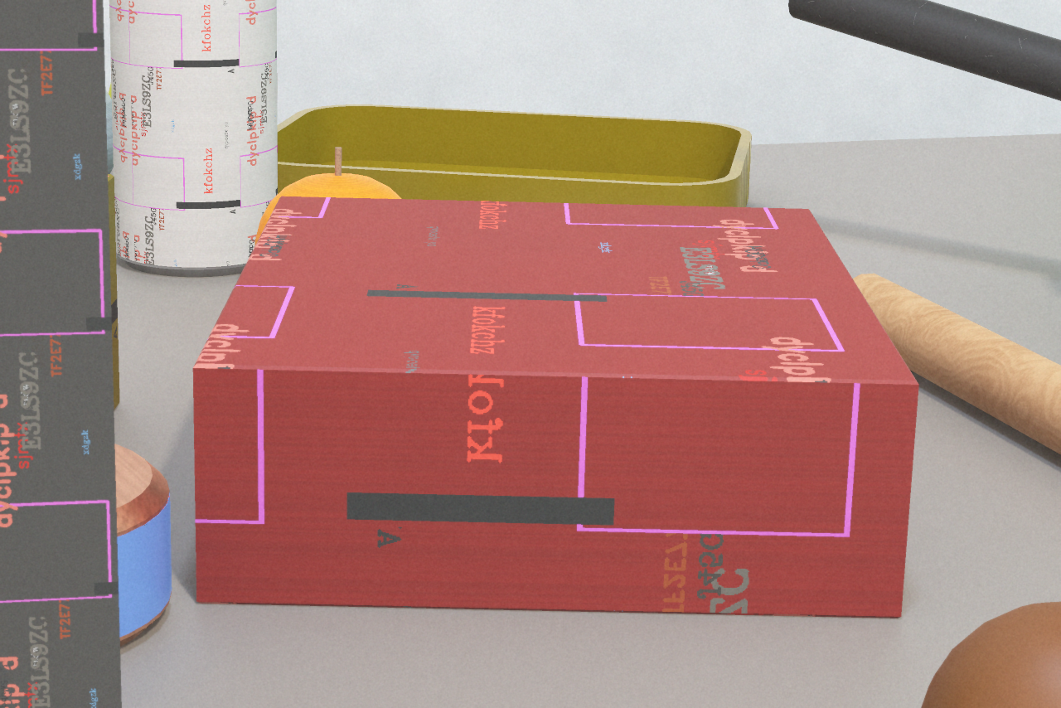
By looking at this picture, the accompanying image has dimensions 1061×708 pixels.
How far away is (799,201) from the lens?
105.7 cm

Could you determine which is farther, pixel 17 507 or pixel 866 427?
pixel 866 427

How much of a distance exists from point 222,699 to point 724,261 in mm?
229

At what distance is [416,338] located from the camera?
563mm

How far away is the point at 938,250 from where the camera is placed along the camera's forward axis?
96.2cm

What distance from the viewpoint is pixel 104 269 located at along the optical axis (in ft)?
1.295

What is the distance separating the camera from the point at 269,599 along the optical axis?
0.551 m

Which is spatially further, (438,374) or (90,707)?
(438,374)

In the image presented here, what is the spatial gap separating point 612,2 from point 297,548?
2.575 feet

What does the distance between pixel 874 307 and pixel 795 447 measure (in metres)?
0.249

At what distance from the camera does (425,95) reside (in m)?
1.261

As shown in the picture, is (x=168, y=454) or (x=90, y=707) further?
(x=168, y=454)

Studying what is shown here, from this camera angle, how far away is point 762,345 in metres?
0.565

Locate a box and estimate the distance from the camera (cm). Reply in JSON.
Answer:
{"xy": [551, 414], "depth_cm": 53.8}

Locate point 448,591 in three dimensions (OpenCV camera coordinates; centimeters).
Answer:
(-2.0, 5.9, 55.0)

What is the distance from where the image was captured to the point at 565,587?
550 mm

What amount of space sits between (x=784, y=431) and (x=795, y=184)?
0.573 meters

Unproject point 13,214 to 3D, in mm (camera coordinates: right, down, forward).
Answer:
(-91, -25, 389)
